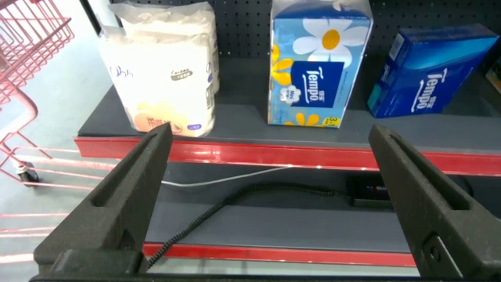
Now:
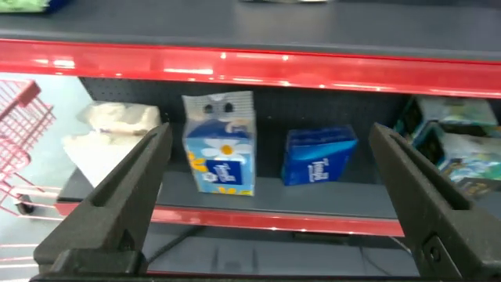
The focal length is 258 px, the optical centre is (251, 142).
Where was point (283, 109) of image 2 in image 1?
hidden
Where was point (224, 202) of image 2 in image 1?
[303, 135]
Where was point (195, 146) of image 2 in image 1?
[287, 35]
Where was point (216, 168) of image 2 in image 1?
[305, 76]
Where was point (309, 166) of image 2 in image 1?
[421, 82]
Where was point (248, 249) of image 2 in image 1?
[299, 219]
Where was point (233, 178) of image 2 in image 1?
[322, 97]
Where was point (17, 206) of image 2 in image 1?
[20, 176]
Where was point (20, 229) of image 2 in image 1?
[24, 203]
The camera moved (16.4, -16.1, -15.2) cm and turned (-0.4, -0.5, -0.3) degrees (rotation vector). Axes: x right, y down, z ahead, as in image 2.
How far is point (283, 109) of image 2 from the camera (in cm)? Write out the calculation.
Match in image 1: hidden, so can't triangulate
Estimated depth ~ 73.7 cm
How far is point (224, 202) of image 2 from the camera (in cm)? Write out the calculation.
Match in image 1: (303, 135)
Lens distortion: small
Without the rotation = (303, 135) rotated by (0.4, 0.5, 0.3) degrees = (305, 133)
Parallax in x = 305 - 224 = 81 px
Pixels from centre = 305 - 251 = 54 px
Depth = (focal length * move right - pixels from centre * move ahead) / parallax = (258 * 16.4 - 54 * (-15.2)) / 81 = (4231.2 - (-820.8)) / 81 = 5052 / 81 = 62.4 cm
